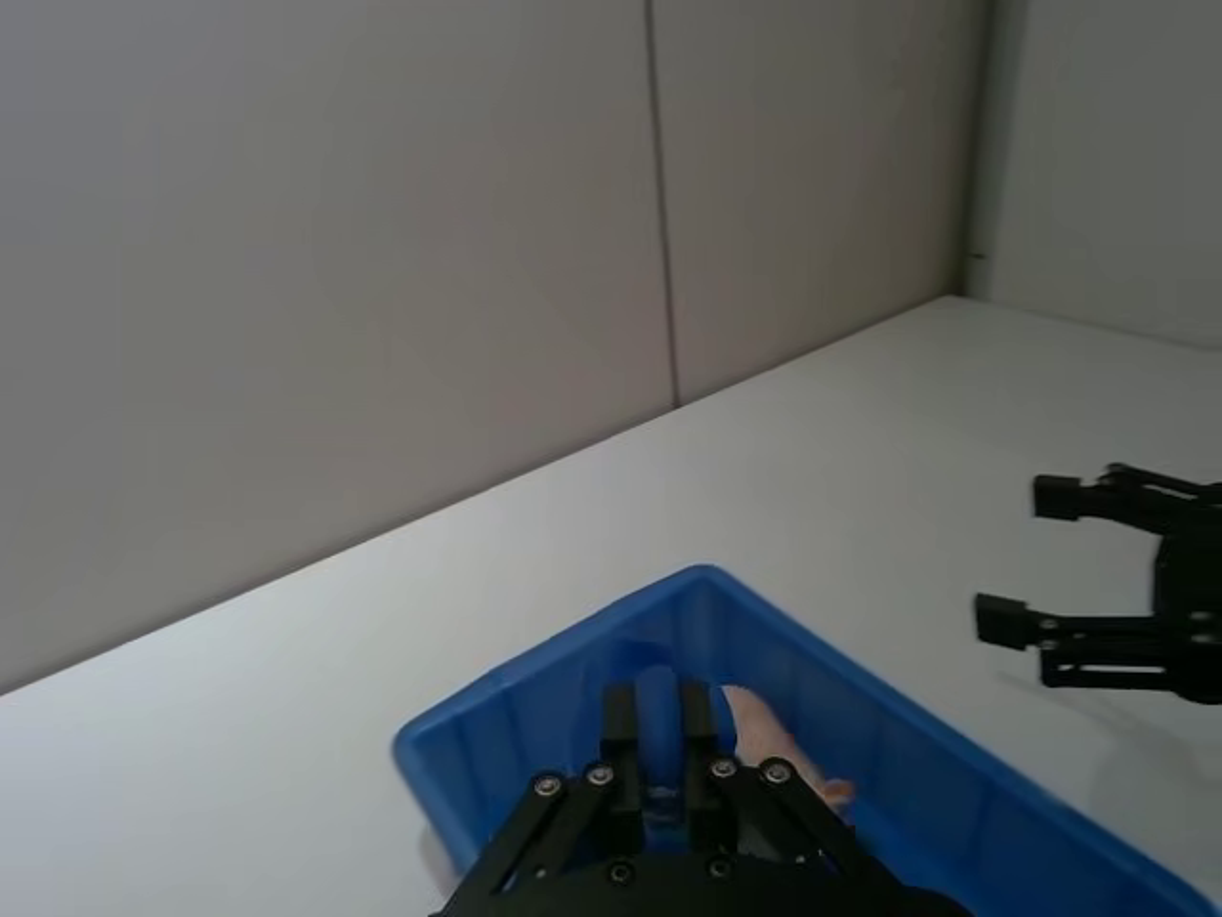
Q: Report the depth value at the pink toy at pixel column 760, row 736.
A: 13 inches
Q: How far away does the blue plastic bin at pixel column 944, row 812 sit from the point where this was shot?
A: 11 inches
